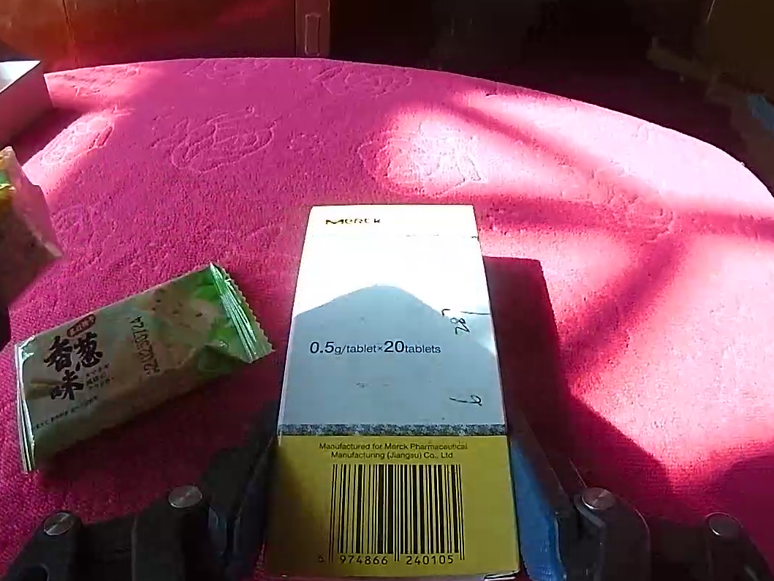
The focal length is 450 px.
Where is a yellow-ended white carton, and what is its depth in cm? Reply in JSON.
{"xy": [392, 481], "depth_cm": 9.2}
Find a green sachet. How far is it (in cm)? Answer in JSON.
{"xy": [92, 372], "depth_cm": 11.5}
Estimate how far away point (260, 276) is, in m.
0.160
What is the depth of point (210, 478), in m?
0.081
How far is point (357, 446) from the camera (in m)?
0.097
